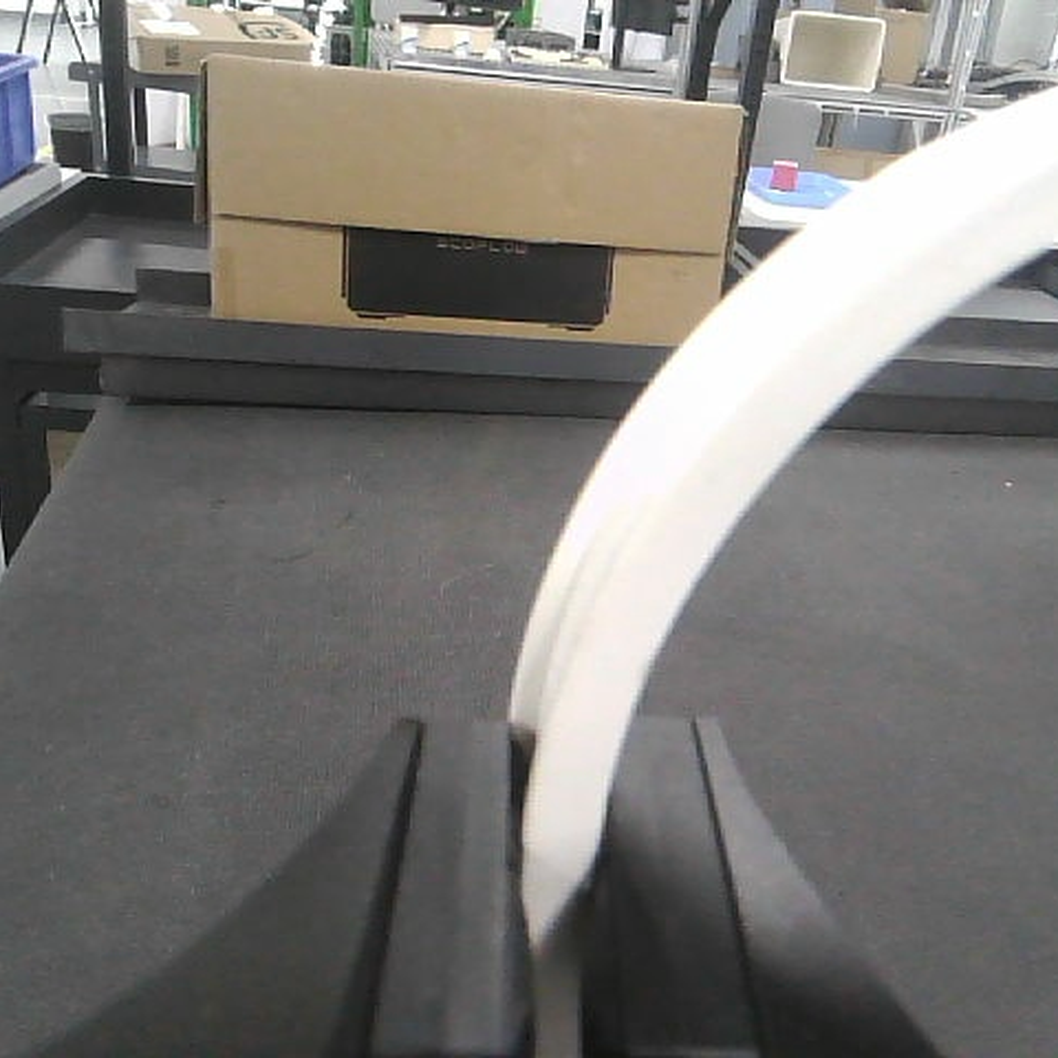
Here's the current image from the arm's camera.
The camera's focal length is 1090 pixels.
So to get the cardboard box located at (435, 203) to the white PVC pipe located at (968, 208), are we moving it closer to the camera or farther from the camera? closer
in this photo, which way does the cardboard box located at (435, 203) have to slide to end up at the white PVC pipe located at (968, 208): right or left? right
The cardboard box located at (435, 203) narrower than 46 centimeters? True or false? true
